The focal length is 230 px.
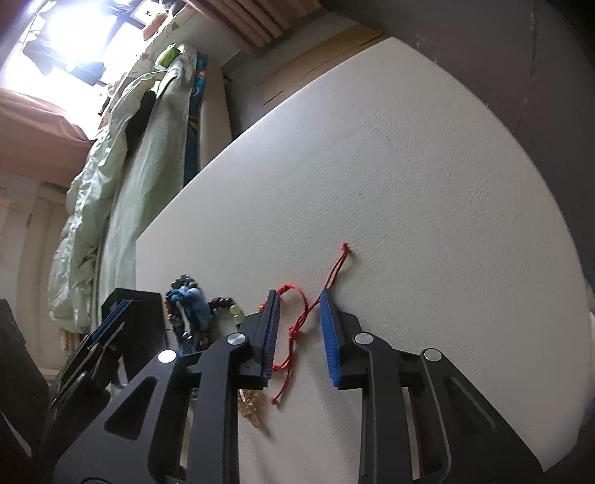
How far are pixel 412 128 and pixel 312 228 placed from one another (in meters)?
0.090

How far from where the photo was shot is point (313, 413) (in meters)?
0.110

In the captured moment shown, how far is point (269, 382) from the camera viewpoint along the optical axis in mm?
132

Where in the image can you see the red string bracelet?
[299, 321]

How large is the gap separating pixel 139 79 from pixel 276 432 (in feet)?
2.989

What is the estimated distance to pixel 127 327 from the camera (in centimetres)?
11.0

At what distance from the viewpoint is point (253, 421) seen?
12.8 cm

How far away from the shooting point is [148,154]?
0.435 m

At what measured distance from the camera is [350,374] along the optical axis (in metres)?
0.066

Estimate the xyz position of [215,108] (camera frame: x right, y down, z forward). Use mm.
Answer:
(-352, -556, 820)

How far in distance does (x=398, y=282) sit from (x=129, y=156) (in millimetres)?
758

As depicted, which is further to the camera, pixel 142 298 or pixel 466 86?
pixel 142 298

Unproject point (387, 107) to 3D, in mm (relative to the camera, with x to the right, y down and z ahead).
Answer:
(60, -88, 127)

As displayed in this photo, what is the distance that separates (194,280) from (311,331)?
0.127 metres

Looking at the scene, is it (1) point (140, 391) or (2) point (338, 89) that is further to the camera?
(2) point (338, 89)

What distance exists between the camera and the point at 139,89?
19.02 inches

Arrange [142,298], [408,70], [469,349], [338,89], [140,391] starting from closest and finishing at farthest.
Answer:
[140,391] → [469,349] → [408,70] → [338,89] → [142,298]

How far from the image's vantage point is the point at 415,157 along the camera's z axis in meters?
0.112
